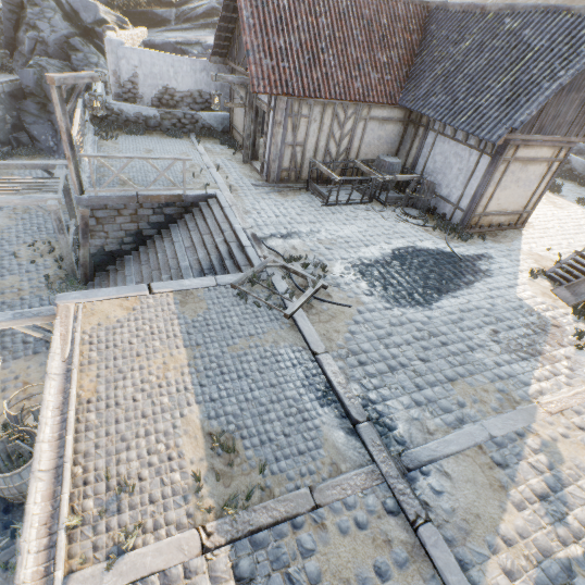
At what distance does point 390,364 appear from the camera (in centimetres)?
659

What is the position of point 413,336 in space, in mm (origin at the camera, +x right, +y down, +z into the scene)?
(2486, 898, 7309)

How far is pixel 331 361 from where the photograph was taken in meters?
6.33

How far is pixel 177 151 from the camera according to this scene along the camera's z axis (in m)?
13.7

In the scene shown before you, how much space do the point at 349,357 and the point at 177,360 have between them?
3091 mm

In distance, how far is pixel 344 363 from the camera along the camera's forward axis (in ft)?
21.1

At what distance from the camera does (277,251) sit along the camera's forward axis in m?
8.91

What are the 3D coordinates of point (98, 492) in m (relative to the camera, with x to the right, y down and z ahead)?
(-2.37, 2.42, 4.21)

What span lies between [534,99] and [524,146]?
1.49 meters

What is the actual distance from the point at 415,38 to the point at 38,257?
16.1m

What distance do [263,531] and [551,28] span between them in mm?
13586

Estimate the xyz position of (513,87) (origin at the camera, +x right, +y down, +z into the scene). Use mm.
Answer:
(6037, -5623, 9624)

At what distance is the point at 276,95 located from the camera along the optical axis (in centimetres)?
1043

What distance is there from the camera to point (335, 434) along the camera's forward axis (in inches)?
210

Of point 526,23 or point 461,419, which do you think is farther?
point 526,23

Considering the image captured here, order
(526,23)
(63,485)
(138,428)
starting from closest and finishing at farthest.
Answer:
(63,485), (138,428), (526,23)

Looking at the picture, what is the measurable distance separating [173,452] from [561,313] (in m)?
9.37

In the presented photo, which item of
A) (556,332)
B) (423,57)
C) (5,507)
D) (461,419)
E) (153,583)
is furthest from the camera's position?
(423,57)

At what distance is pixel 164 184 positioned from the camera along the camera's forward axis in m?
11.1

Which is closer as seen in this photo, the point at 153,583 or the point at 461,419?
the point at 153,583

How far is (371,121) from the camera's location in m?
12.4

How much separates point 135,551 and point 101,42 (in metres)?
25.5
